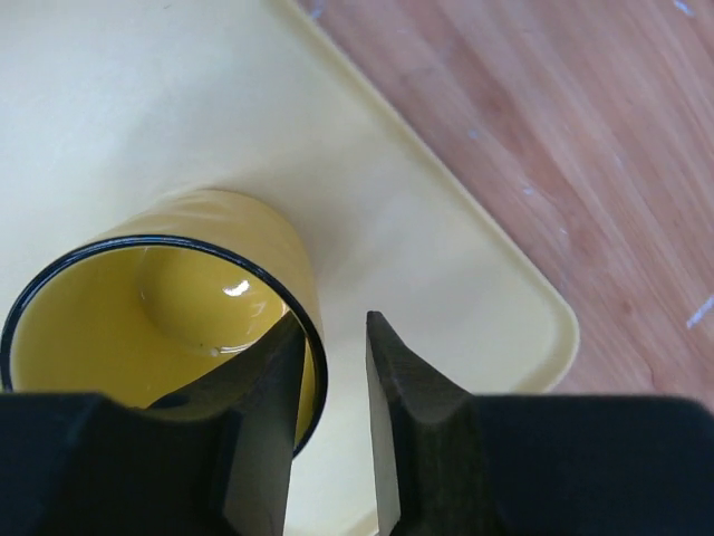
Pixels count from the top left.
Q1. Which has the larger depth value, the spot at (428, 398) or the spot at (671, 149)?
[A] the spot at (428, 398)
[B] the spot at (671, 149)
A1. [B] the spot at (671, 149)

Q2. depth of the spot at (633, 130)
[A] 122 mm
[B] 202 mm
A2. [B] 202 mm

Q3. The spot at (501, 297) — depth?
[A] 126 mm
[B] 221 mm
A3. [B] 221 mm

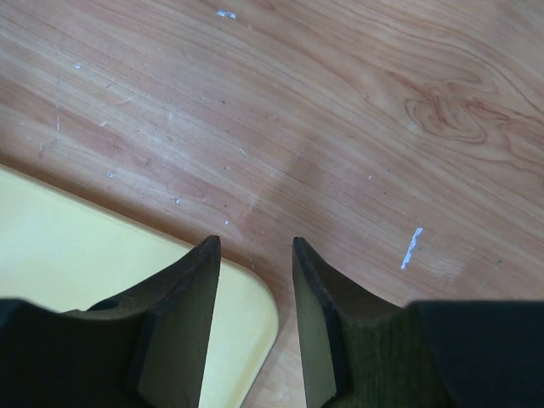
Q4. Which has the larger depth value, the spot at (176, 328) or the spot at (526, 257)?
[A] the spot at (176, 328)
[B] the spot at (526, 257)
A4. [B] the spot at (526, 257)

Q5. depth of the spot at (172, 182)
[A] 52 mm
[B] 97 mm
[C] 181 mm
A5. [C] 181 mm

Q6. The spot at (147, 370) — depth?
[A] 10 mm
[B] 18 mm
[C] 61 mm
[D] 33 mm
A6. [C] 61 mm

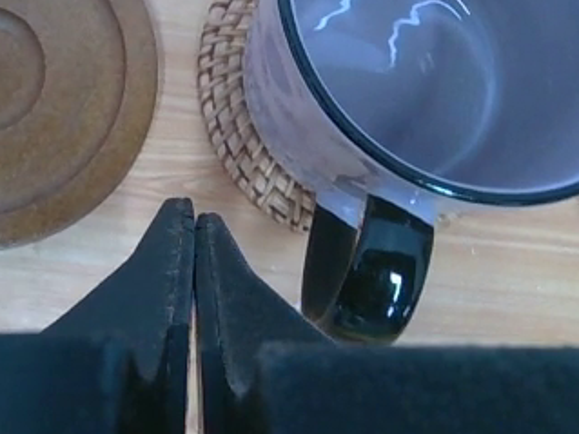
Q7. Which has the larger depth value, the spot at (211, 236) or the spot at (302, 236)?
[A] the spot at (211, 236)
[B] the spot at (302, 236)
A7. [B] the spot at (302, 236)

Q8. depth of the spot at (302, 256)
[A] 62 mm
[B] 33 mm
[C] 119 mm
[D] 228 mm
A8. [D] 228 mm

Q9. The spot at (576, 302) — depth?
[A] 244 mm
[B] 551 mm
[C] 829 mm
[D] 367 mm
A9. [A] 244 mm

